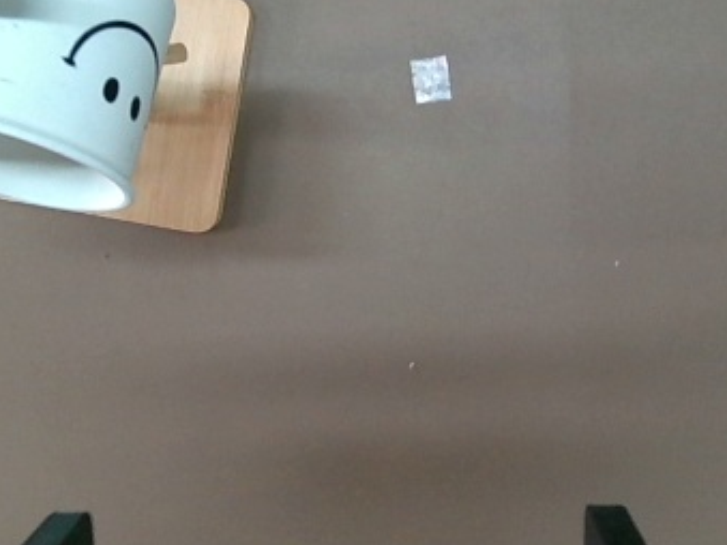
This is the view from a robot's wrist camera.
Locate the cup with one point.
Answer: (x=18, y=54)
From where this photo was taken, how far away is the spot at (x=541, y=395)?
Answer: 560 millimeters.
Depth to the spot at (x=348, y=511), please.
Answer: 578 millimeters.
